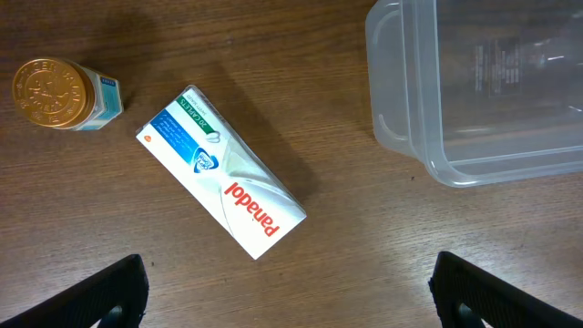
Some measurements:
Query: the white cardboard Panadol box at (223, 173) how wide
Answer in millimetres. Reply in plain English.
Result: The span of the white cardboard Panadol box at (223, 173) from edge to edge is 51 mm.
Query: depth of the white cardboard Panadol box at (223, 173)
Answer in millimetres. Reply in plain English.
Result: The depth of the white cardboard Panadol box at (223, 173) is 202 mm.
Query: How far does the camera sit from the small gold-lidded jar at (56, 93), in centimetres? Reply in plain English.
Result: From the viewpoint of this photo, the small gold-lidded jar at (56, 93) is 16.4 cm away.
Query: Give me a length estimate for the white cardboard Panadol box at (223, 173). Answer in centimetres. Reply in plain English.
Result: From one end to the other, the white cardboard Panadol box at (223, 173) is roughly 11.9 cm.
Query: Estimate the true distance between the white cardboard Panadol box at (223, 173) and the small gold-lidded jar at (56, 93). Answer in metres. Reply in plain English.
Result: Going straight from the white cardboard Panadol box at (223, 173) to the small gold-lidded jar at (56, 93) covers 0.104 m.
